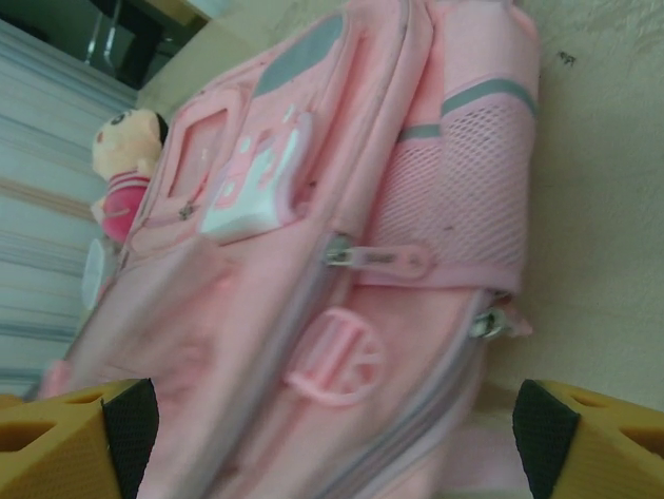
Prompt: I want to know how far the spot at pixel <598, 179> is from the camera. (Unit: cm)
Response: 18.6

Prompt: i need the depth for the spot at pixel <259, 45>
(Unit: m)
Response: 0.483

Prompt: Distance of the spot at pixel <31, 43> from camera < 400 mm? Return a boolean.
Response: False

